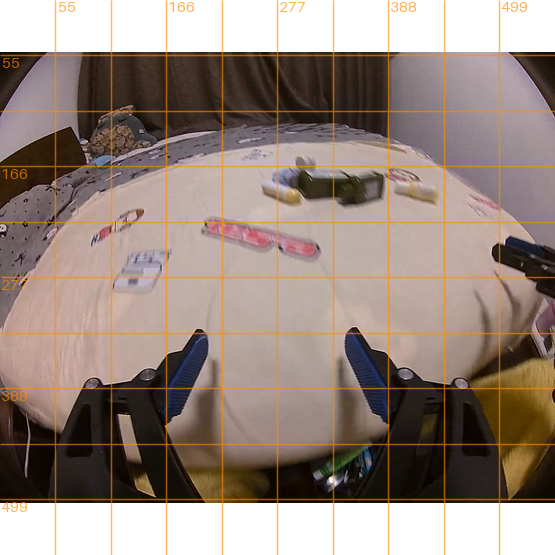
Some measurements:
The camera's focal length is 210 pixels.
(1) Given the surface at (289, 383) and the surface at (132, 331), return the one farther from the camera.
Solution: the surface at (132, 331)
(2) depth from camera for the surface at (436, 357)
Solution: roughly 12.5 cm
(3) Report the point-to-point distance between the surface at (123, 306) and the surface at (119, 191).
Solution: roughly 47.8 cm
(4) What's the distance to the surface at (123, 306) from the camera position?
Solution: roughly 16.7 cm
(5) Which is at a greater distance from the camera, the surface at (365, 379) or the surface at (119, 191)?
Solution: the surface at (119, 191)
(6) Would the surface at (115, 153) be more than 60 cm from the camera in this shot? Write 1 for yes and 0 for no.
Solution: 1
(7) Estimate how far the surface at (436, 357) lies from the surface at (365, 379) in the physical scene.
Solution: roughly 10.0 cm
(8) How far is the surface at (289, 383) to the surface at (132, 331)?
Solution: roughly 13.6 cm
